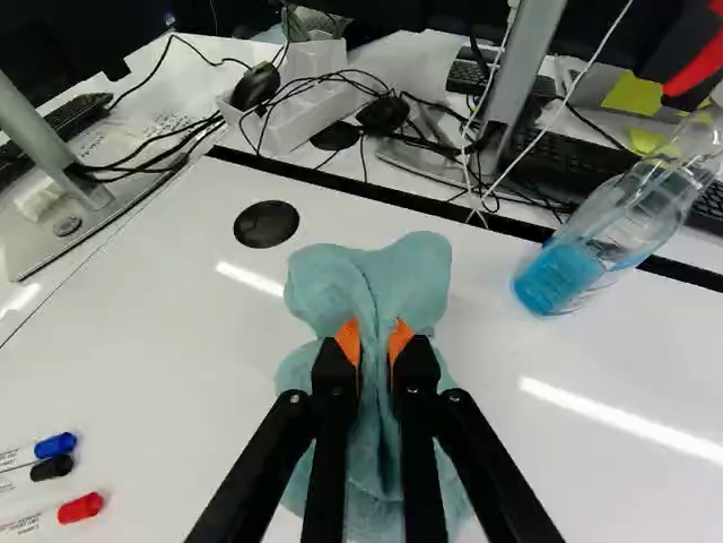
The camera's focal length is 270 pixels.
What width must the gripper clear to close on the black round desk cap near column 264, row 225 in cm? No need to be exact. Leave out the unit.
9
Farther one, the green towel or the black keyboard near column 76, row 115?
black keyboard
